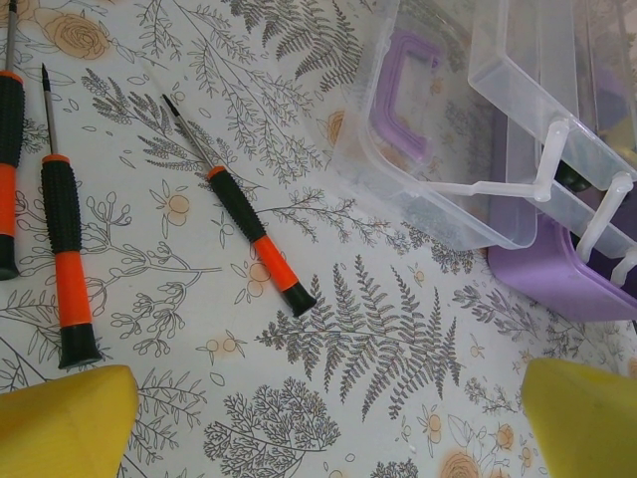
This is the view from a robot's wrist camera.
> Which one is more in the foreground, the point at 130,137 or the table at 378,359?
The point at 130,137
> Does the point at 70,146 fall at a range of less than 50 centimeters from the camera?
Yes
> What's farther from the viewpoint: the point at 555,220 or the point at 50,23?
The point at 555,220
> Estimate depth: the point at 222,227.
21.8 centimeters
